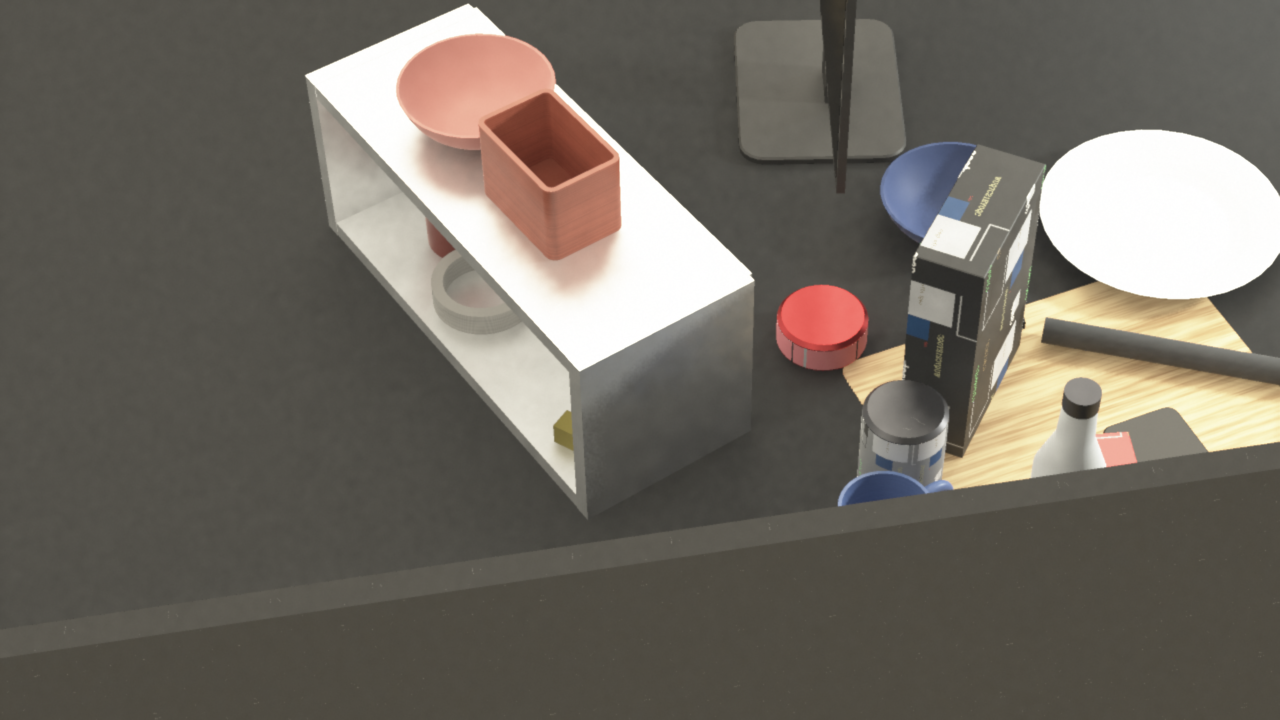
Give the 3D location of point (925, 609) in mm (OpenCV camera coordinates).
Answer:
(173, 151, 1435)

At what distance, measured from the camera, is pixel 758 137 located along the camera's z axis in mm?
2420

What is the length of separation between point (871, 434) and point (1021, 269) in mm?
220

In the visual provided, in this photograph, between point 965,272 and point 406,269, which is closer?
point 965,272

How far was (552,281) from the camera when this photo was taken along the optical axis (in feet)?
6.647

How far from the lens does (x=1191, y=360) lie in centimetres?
218.6

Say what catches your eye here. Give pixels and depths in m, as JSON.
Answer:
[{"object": "monitor", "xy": [799, 96], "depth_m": 2.461}, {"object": "bin", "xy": [555, 160], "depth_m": 2.124}]

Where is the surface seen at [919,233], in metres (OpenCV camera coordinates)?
(0.274, -0.124, 2.328)

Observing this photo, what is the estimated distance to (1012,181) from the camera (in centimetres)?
204.5

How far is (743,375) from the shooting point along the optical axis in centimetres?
210.2

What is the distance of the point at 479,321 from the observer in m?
2.216

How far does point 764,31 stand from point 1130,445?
711 millimetres

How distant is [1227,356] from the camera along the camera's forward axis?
7.154 feet

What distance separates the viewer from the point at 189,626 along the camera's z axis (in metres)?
1.330

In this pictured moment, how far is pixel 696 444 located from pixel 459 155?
1.102 ft

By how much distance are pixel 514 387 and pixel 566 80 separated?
0.452 m

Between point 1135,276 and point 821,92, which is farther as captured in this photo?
point 821,92

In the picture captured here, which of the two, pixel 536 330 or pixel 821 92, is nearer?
pixel 536 330
